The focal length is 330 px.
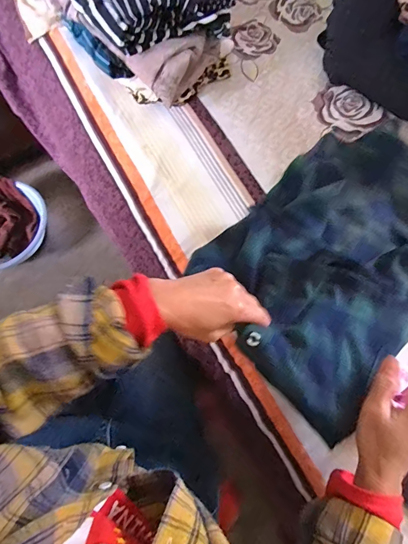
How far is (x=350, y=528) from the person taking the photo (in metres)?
0.319

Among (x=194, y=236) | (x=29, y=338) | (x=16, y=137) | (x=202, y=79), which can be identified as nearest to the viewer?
(x=29, y=338)

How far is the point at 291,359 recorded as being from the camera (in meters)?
0.379

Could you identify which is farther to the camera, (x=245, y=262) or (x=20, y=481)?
(x=245, y=262)

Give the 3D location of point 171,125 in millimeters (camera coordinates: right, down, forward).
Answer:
(-60, -278, 634)

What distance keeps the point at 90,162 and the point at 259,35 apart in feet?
1.483

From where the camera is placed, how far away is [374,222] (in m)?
0.513

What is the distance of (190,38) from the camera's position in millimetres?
560

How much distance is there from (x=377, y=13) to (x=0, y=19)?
836 millimetres

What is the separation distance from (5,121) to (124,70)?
796mm

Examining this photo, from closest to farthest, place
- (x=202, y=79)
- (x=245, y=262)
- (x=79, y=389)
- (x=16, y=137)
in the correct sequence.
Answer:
(x=79, y=389) < (x=245, y=262) < (x=202, y=79) < (x=16, y=137)

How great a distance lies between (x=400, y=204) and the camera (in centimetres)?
51.4

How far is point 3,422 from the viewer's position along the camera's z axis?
319mm

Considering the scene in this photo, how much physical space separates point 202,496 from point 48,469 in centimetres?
26.1

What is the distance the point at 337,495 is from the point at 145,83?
2.174 feet

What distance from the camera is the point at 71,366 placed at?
33.1cm

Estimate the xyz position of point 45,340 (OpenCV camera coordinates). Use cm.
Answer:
(-14.5, 6.2, 31.5)

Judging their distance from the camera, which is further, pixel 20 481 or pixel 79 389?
pixel 79 389

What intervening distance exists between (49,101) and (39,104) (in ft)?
0.172

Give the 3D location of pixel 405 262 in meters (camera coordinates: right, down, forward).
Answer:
(0.294, -0.014, 0.475)

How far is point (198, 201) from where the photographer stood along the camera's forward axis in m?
0.584

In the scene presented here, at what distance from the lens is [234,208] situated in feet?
1.841

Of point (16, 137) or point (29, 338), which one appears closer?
point (29, 338)
